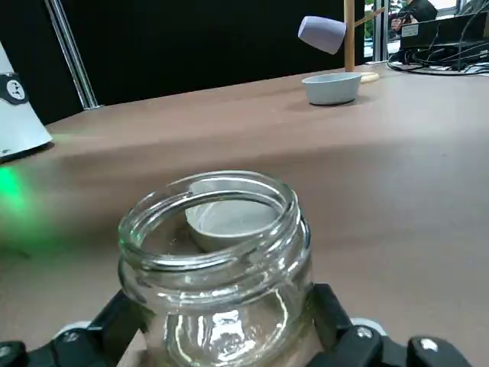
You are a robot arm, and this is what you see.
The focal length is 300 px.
(1) How far are the pincers' tips from the jar? Tell me briefly.
Solution: Estimated at 4.8 centimetres.
